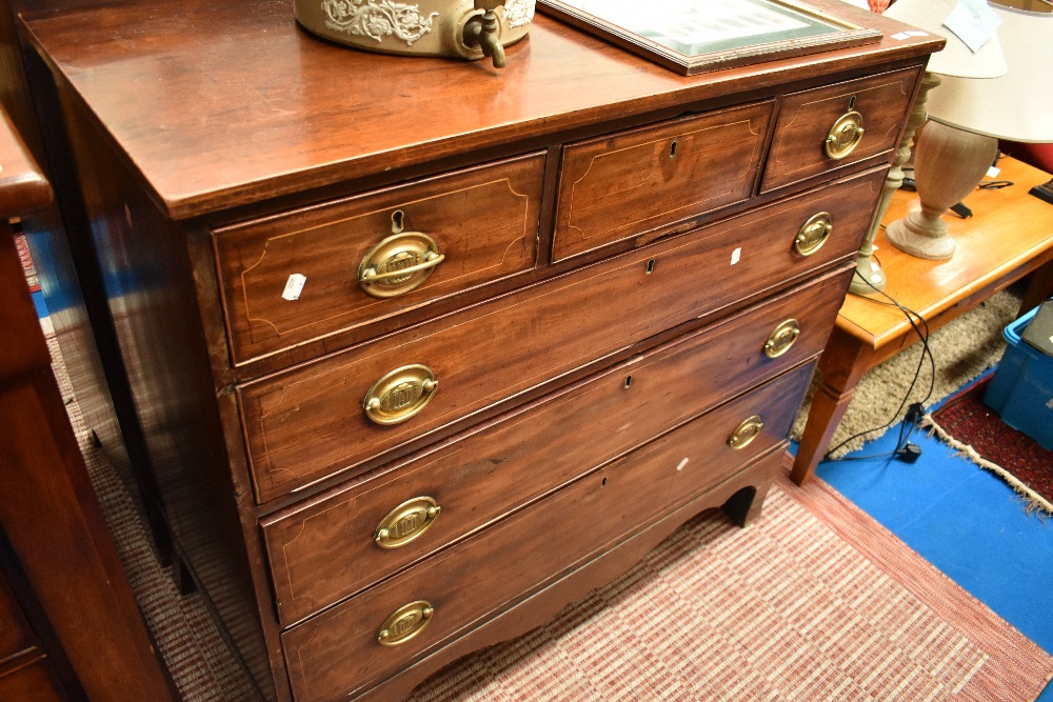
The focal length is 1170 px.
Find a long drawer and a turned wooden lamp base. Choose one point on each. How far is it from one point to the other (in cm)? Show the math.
Long drawer: pixel (533, 335), depth ≈ 159.9 cm
Turned wooden lamp base: pixel (940, 187), depth ≈ 236.4 cm
Difference in the image plane ≈ 88.2 cm
Depth difference = 236.4 − 159.9 = 76.5 cm
Straight-line distance = √(difference in the image plane² + depth difference²) = √(88.2² + 76.5²) = 116.8 cm
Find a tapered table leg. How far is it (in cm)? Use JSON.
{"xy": [830, 399], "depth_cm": 231.7}
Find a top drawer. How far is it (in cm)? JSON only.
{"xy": [374, 255], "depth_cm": 140.4}
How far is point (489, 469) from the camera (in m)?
1.684
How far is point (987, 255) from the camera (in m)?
2.472
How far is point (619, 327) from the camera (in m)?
1.698
